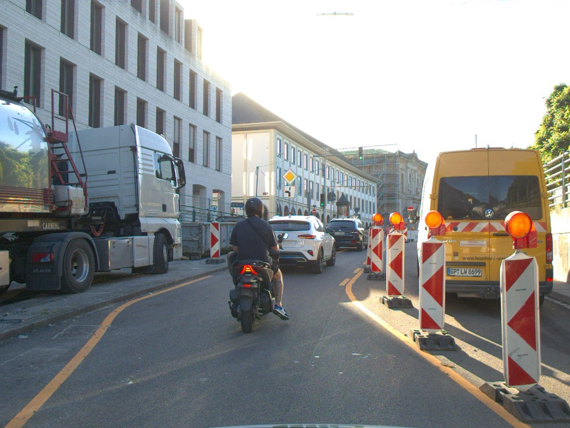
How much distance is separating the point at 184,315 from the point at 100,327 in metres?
1.34

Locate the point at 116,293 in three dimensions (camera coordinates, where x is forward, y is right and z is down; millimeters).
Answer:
(10317, -3016, 1350)

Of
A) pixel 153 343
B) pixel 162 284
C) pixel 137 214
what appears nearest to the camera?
pixel 153 343

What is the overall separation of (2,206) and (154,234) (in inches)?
200

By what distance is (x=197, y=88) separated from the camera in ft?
138

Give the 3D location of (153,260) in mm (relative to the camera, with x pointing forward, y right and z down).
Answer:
(13530, -3098, 1034)

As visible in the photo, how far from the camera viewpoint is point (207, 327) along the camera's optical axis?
7714 mm

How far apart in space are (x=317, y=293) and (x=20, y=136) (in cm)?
593

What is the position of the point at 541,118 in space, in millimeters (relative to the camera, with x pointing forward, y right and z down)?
(43067, 19279, -6788)

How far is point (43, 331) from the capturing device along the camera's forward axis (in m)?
7.33

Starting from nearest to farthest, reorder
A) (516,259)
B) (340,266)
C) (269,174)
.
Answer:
(516,259) < (340,266) < (269,174)

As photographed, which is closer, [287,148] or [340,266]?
[340,266]

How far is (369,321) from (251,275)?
201cm

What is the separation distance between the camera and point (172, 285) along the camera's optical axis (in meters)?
12.1

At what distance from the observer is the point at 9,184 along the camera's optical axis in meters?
9.03

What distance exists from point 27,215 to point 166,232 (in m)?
4.74

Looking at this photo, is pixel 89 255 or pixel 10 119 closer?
pixel 10 119

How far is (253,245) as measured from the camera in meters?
7.81

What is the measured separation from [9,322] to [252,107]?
2276 inches

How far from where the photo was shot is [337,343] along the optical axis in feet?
22.4

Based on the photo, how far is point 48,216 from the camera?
427 inches

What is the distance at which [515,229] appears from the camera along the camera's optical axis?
28.7 ft

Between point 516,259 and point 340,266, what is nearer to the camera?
point 516,259
